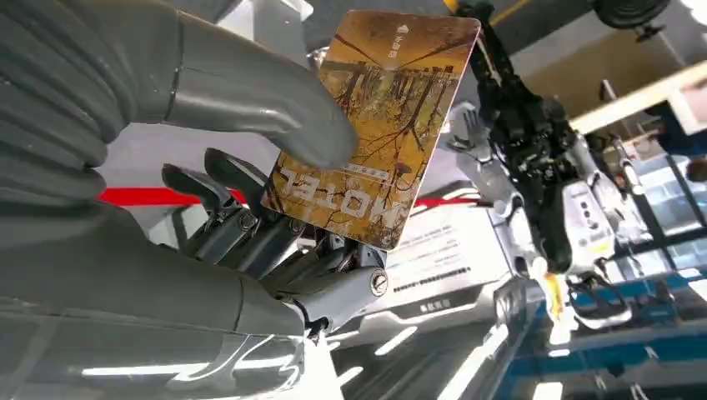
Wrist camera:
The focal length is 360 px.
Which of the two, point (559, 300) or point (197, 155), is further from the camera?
point (197, 155)
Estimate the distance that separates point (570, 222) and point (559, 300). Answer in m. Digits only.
0.36
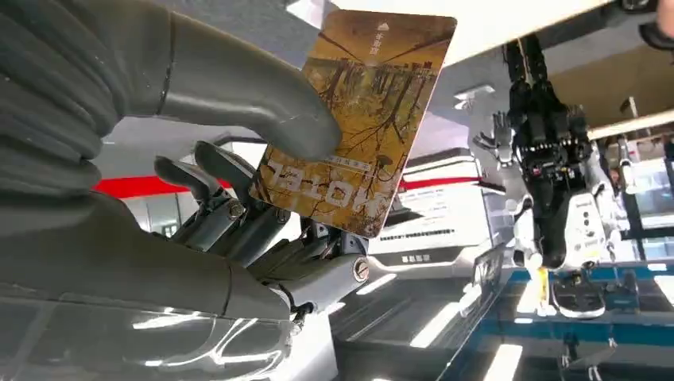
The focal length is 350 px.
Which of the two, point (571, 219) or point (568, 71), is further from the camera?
point (568, 71)
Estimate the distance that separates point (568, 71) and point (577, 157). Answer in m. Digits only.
1.16
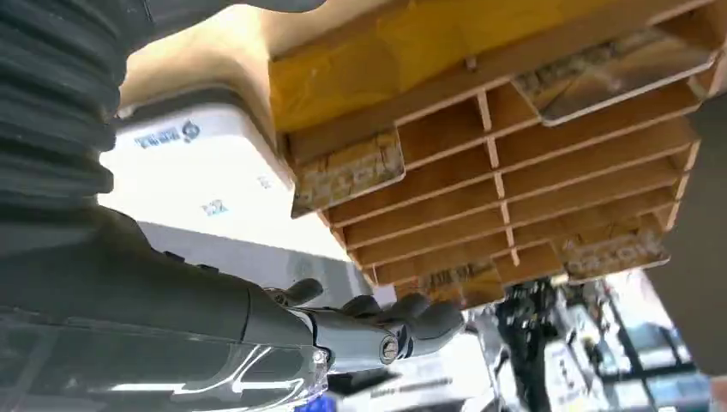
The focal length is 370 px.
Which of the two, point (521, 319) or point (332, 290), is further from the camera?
point (521, 319)
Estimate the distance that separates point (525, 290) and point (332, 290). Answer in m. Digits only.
1.18
